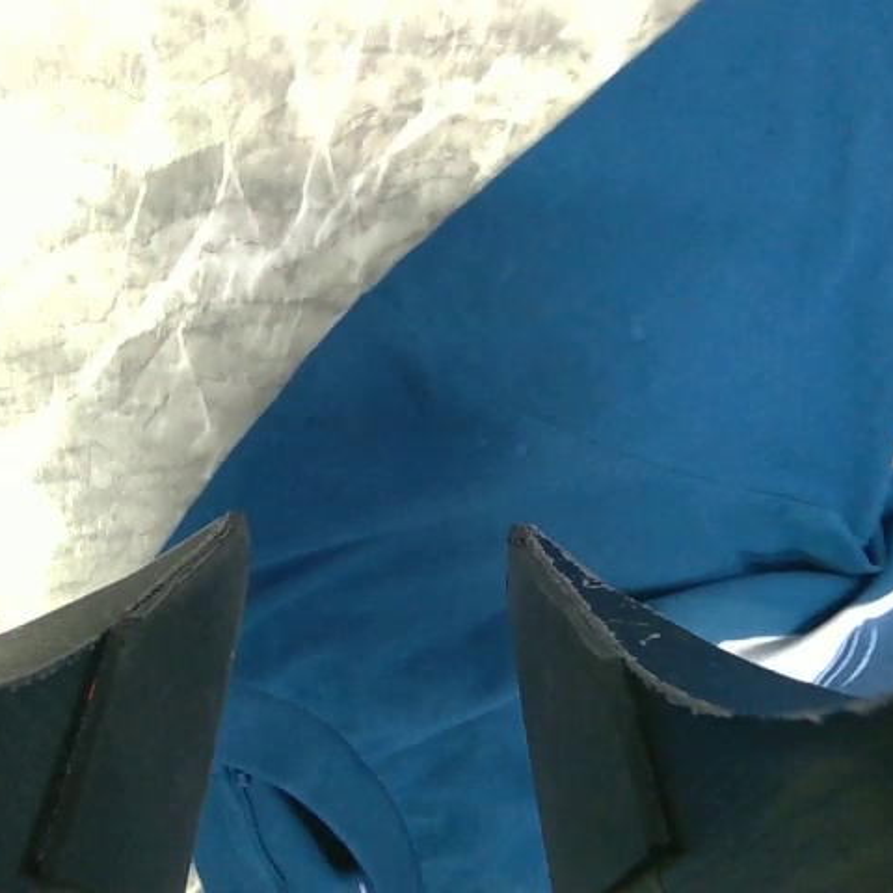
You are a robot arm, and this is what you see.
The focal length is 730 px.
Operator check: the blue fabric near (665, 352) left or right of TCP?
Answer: right
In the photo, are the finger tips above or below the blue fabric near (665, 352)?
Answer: below
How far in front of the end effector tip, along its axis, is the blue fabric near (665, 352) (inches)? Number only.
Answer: 3.4
